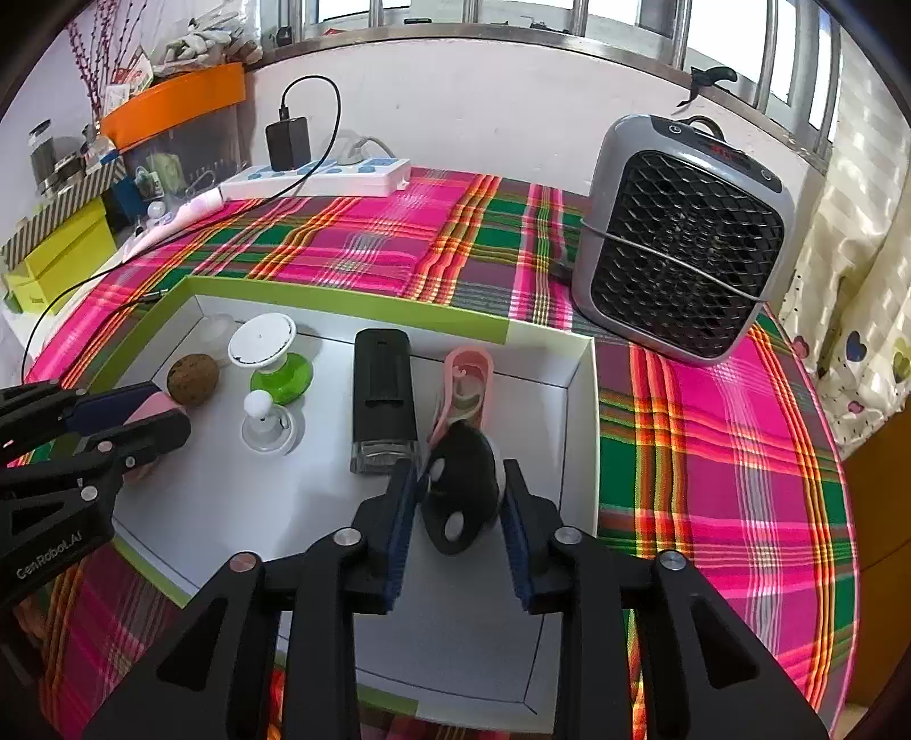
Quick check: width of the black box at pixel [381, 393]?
around 0.9 inches
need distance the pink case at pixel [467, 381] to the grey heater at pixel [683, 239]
around 5.0 inches
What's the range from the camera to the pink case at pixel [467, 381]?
around 5.8 inches
